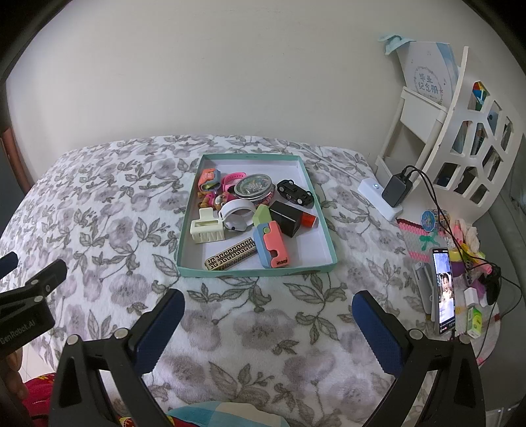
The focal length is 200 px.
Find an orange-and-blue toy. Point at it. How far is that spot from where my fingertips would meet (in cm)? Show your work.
Where the fingertips would meet: pixel (268, 286), depth ≈ 12.9 cm
Orange-and-blue toy: pixel (267, 236), depth ≈ 29.7 cm
Ahead = object depth − fingertip depth = 29.7 − 12.9 = 16.8 cm
Right of the fingertips ≈ 0.0 cm
Down from the fingertips ≈ -2.9 cm
Total distance = √(ahead² + right² + down²) = √(16.8² + 0.0² + (-2.9)²) = 17.0 cm
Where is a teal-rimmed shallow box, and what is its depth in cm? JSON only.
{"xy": [311, 249], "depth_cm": 32.8}
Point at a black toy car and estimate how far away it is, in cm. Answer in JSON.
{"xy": [287, 189], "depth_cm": 38.3}
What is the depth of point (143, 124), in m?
0.54
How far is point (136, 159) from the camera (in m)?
0.47
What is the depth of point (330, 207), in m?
0.40
